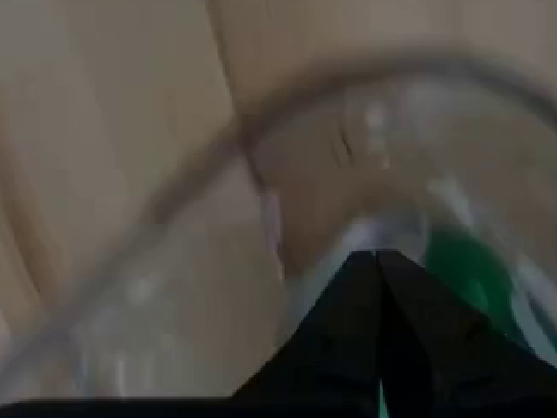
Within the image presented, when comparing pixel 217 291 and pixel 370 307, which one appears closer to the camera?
pixel 370 307

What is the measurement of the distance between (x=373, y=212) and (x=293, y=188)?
0.027m

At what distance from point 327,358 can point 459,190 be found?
126mm

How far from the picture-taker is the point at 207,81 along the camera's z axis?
169 mm

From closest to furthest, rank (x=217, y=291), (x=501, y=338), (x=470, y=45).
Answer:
1. (x=501, y=338)
2. (x=470, y=45)
3. (x=217, y=291)

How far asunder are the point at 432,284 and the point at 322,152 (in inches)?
3.67

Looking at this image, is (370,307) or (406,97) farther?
(406,97)

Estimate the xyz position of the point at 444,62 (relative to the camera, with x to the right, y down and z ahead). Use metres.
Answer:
(0.051, -0.045, 0.166)

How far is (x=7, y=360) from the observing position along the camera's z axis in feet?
0.644

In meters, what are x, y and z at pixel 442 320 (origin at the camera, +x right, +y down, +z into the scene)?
(0.022, 0.015, 0.074)

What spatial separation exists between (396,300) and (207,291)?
115 mm

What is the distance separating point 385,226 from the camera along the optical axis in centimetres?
17.8

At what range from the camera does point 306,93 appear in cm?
16.9

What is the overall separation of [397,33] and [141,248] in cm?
10.5

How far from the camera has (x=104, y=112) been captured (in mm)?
172

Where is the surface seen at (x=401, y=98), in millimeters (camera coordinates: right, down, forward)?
(38, -34, 169)

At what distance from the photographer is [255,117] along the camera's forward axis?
6.77 inches

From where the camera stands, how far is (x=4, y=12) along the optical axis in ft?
0.538

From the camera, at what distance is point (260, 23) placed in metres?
0.164

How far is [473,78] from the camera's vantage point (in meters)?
0.167

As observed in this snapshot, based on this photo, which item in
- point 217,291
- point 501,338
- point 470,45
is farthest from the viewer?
point 217,291

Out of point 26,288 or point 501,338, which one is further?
point 26,288

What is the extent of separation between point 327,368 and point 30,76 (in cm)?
14.5
